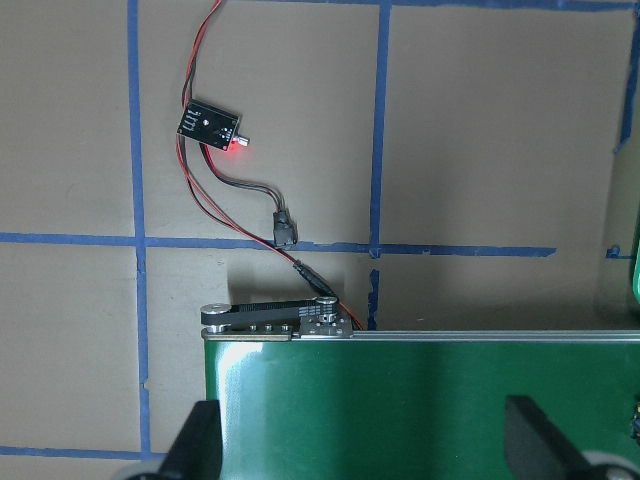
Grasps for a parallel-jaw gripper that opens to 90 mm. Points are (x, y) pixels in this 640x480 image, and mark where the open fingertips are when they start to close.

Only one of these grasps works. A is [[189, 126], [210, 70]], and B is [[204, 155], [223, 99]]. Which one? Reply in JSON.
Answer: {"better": "B", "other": "finger_hits_object"}

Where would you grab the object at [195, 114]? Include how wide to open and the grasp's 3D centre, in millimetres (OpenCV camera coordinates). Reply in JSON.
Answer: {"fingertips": [[207, 156], [224, 99]], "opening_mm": 57, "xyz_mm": [-105, -112, 456]}

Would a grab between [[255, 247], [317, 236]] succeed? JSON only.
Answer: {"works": true}

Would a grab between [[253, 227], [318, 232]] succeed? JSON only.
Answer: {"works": true}

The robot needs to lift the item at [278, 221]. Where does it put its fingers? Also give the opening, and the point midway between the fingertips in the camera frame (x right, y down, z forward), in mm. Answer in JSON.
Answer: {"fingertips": [[264, 227], [305, 226]], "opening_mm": 42, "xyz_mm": [-39, -15, 471]}

